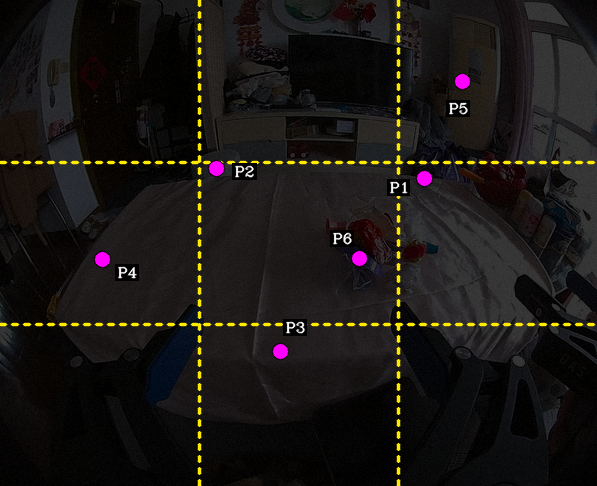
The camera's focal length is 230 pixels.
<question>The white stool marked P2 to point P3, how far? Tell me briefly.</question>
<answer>Estimated: 116.6 centimeters.</answer>
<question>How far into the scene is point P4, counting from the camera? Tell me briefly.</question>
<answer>It's roughly 34.0 centimeters from the lens.</answer>
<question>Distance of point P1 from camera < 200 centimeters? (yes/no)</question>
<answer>Yes</answer>
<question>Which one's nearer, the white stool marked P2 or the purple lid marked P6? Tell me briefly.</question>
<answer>The purple lid.</answer>
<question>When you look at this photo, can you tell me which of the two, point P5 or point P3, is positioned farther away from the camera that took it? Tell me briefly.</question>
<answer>Point P5 is further.</answer>
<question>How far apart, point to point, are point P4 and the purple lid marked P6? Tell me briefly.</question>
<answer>Looks like 47.9 centimeters.</answer>
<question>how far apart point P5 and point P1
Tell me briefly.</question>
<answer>About 161.8 centimeters.</answer>
